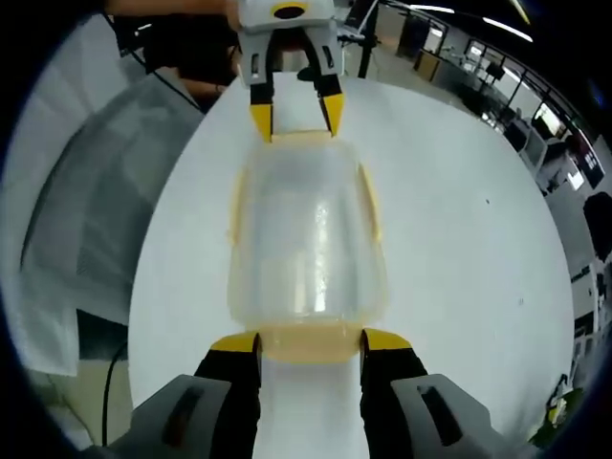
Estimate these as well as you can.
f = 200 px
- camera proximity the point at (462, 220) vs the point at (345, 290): The point at (345, 290).
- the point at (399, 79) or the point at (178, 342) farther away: The point at (399, 79).
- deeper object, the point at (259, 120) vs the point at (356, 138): The point at (356, 138).
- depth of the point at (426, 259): 224 mm.
